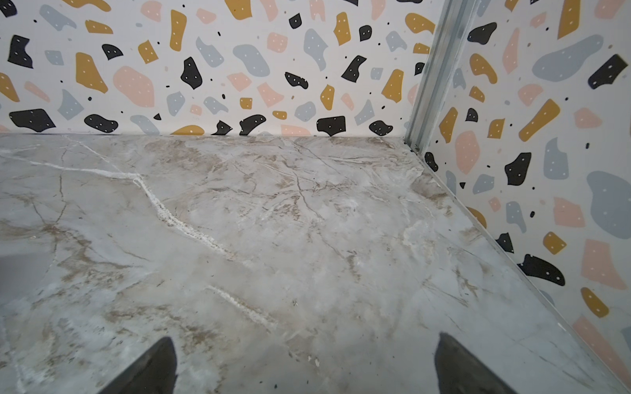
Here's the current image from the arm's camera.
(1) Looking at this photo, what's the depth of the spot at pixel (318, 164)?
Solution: Roughly 399 mm from the viewpoint.
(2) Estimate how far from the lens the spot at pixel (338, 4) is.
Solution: It's 409 mm away.
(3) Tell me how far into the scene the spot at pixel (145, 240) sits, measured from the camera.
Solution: Estimated at 255 mm.
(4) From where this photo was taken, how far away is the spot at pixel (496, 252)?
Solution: 294 mm.
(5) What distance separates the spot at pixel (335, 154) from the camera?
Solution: That's 427 mm.
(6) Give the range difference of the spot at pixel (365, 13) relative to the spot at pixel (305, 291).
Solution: Roughly 191 mm farther from the camera.
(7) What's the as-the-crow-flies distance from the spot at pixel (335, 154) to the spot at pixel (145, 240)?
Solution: Roughly 283 mm.
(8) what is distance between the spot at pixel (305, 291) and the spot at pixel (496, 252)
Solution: Approximately 216 mm.
